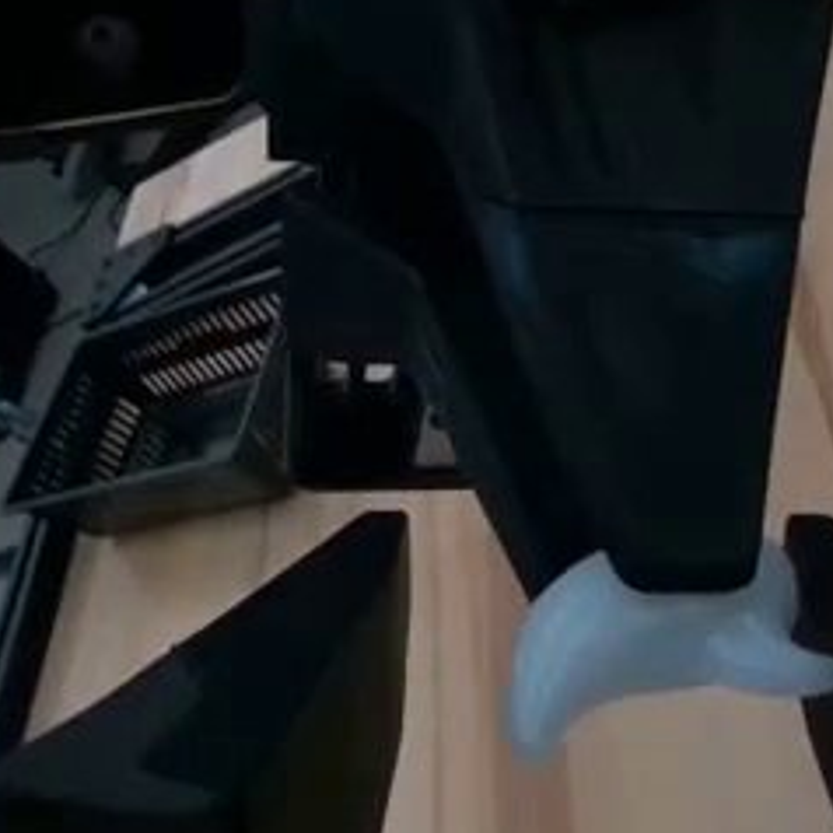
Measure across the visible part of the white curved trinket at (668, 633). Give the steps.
True size ≈ 2.5 cm
Endpoints: (512, 670), (795, 604)
Size in pixels = √((795 − 512)² + (670 − 604)²) = 291 px
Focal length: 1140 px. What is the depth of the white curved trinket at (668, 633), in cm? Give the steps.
Distance from the camera = focal length × true size ÷ size in pixels = 1140 × 2.5 ÷ 291 = 9.8 cm
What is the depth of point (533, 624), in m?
0.094
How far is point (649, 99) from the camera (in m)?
0.109
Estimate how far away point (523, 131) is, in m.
0.104
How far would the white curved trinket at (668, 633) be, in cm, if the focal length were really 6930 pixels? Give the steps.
Distance from the camera = focal length × true size ÷ size in pixels = 6930 × 2.5 ÷ 291 = 59.5 cm
